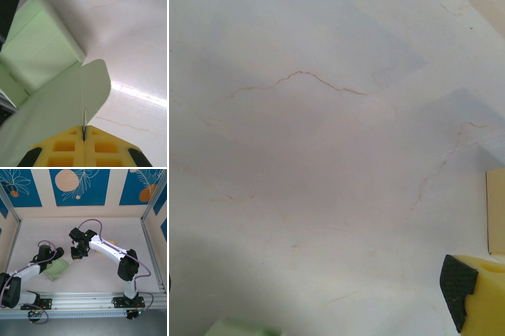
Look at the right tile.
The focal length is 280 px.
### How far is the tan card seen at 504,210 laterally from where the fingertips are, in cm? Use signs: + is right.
22.6

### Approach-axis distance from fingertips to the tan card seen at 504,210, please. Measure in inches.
7.4

